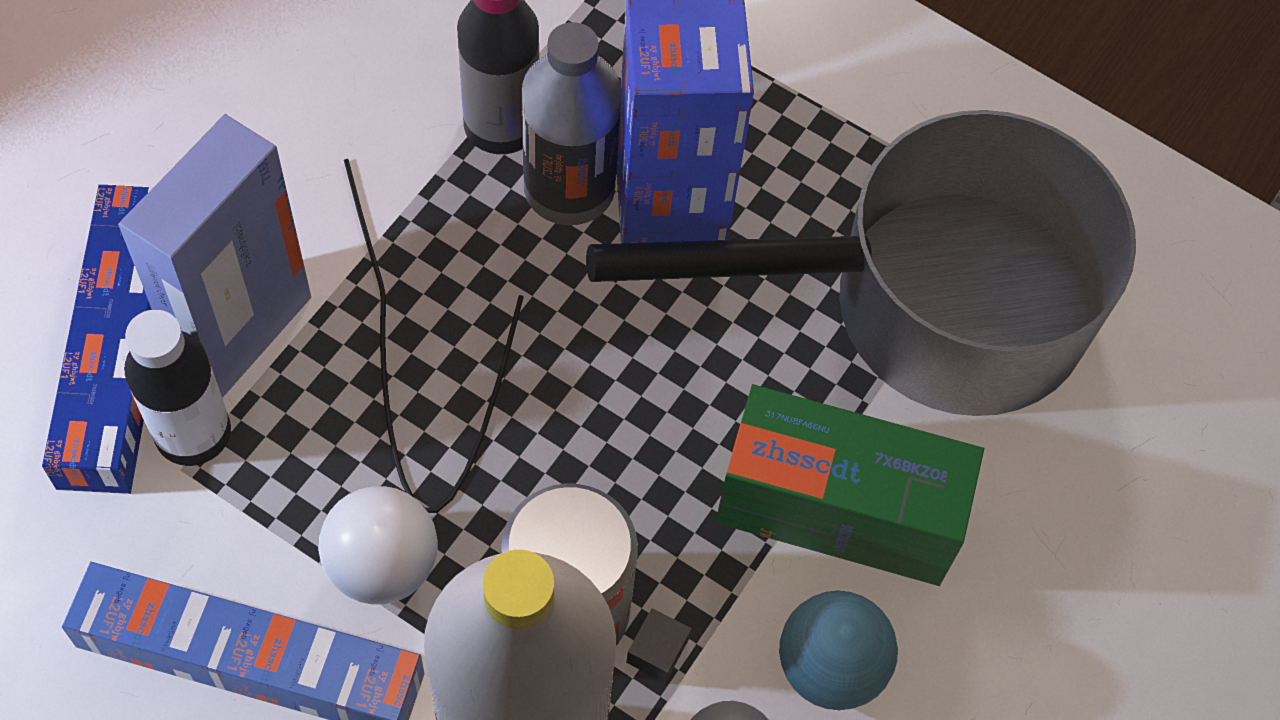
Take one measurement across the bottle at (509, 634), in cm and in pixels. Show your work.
True span ≈ 8.6 cm
Endpoints: (425, 634), (615, 634)
Span in pixels = 615 − 425 = 190 px
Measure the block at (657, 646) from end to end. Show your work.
True span ≈ 3.4 cm
Endpoints: (644, 671), (672, 619)
Span in pixels = √((672 − 644)² + (671 − 619)²) = 59 px
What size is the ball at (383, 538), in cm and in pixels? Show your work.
True span ≈ 6.7 cm
Endpoints: (336, 587), (419, 503)
Span in pixels = √((419 − 336)² + (587 − 503)²) = 118 px
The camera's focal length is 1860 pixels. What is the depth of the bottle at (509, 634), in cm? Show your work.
Distance = focal length × true span / span in pixels = 1860 × 8.6 / 190 = 84.2 cm
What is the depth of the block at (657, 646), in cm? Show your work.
Distance = focal length × true span / span in pixels = 1860 × 3.4 / 59 = 107.2 cm
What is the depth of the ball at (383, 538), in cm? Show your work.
Distance = focal length × true span / span in pixels = 1860 × 6.7 / 118 = 105.6 cm
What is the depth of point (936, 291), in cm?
120.9
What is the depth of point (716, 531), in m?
1.131
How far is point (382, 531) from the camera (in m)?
1.048
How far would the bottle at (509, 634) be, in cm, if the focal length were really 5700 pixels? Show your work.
Distance = focal length × true span / span in pixels = 5700 × 8.6 / 190 = 258.0 cm
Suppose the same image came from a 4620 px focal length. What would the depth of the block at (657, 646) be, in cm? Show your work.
Distance = focal length × true span / span in pixels = 4620 × 3.4 / 59 = 266.2 cm
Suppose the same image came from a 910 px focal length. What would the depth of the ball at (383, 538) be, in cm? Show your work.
Distance = focal length × true span / span in pixels = 910 × 6.7 / 118 = 51.7 cm
